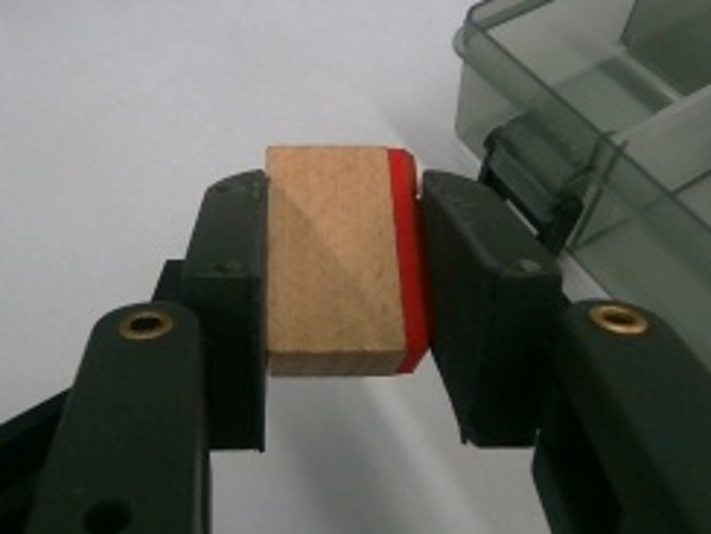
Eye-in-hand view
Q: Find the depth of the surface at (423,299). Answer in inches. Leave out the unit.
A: 3.7
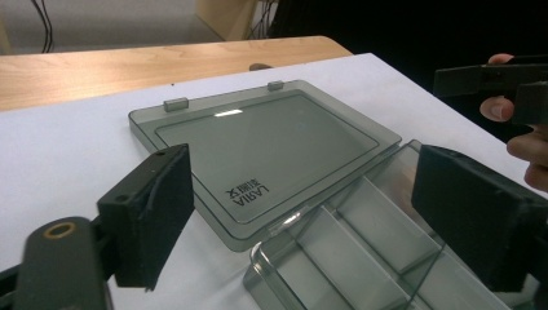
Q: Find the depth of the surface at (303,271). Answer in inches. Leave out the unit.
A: 6.8
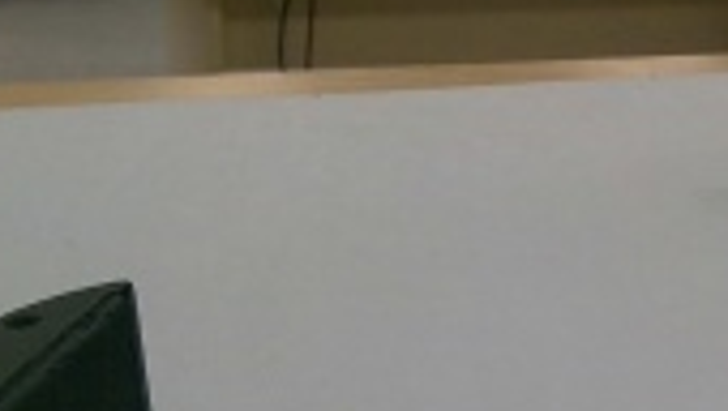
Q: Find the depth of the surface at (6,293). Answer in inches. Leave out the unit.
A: 11.3
